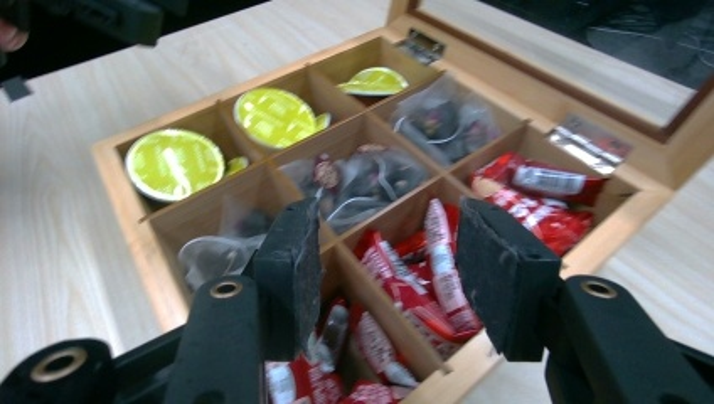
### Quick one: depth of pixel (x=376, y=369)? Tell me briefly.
Approximately 16.5 cm.

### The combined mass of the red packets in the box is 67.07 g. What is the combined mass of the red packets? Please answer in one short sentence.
The combined mass of the red packets is 67.07 g.

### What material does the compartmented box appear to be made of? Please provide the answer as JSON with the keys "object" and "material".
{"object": "compartmented box", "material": "wood"}

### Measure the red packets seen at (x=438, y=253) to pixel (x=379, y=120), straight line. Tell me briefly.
Estimated: 9.6 cm.

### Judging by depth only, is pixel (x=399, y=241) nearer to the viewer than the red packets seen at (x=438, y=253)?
no

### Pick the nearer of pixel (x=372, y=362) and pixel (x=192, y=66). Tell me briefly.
The nearer one is pixel (x=372, y=362).

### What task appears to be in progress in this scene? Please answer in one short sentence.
A gripper appears to be picking or placing small packaged items in a compartmented box.

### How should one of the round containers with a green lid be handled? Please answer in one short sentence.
It should be gripped gently by its rim so that the lid is not punctured or peeled open.

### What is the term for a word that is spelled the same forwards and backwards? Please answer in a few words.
A palindrome

